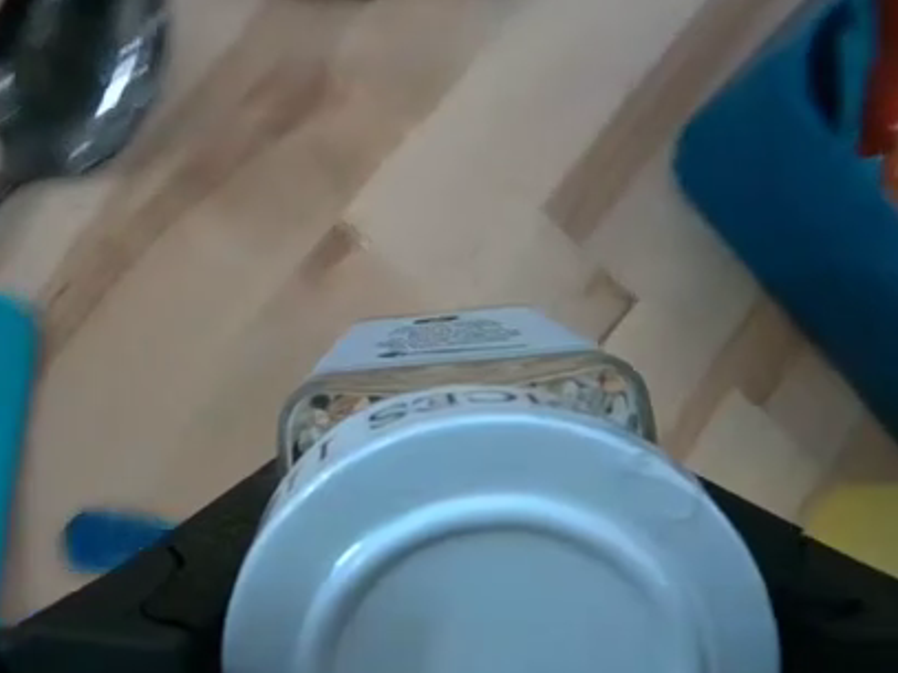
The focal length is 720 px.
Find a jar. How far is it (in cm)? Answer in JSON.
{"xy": [495, 526], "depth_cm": 5.9}
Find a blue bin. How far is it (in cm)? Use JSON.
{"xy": [828, 190], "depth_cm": 18.1}
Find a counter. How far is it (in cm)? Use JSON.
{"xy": [409, 210], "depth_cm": 21.4}
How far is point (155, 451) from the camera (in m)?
0.20
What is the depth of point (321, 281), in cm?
20.8
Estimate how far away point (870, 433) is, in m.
0.24
